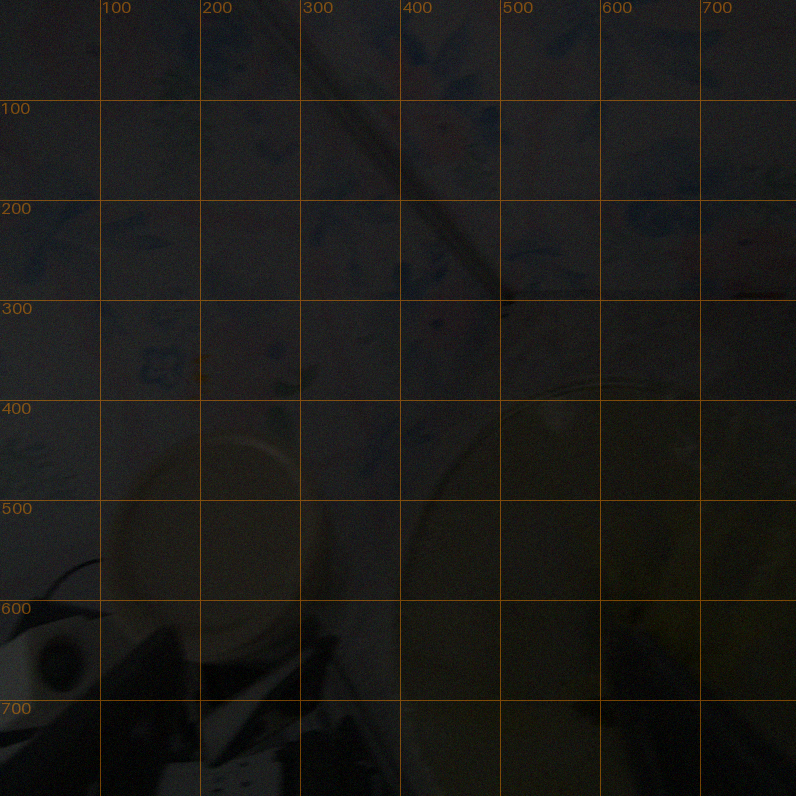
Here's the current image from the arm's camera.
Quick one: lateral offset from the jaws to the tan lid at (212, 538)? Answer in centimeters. 7.2 centimeters to the left, roughly.
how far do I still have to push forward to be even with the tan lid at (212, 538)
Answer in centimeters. The tan lid at (212, 538) is 6.2 centimeters ahead.
